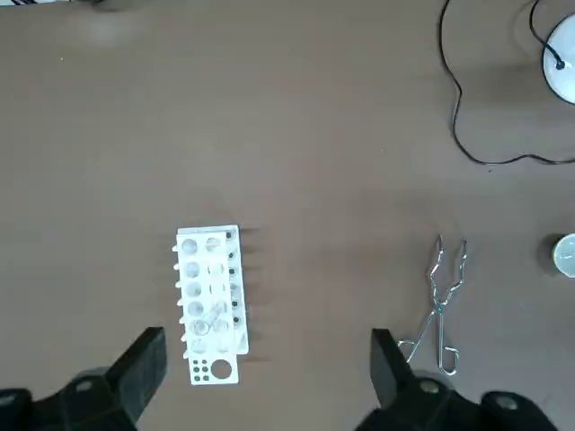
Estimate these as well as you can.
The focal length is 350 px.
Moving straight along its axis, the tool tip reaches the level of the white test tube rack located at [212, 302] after 0.325 meters.
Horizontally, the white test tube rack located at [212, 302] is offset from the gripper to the left.
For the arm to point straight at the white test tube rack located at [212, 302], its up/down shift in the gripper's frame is 0.107 meters down.
